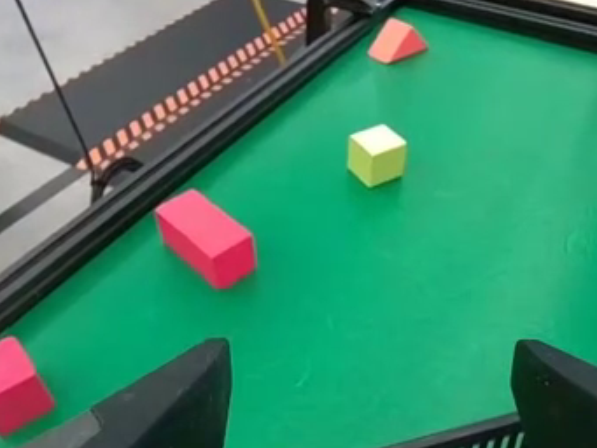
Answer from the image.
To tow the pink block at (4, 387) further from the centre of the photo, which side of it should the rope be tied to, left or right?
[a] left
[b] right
a
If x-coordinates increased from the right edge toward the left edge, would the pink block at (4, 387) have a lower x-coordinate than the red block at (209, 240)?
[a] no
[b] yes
a
